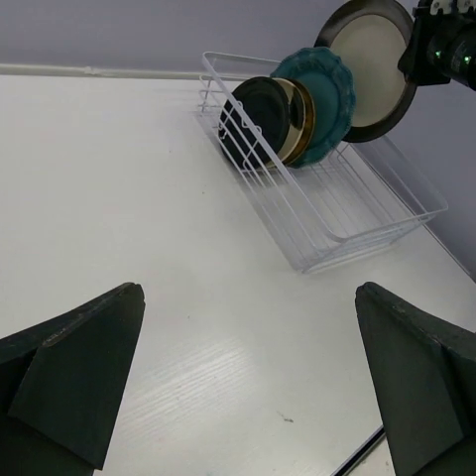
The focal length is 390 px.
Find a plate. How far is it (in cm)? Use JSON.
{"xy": [319, 69], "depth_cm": 64.2}
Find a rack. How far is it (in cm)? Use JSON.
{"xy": [335, 210], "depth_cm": 71.9}
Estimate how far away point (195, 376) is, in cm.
42.3
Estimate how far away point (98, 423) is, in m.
0.108
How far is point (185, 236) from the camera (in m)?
0.534
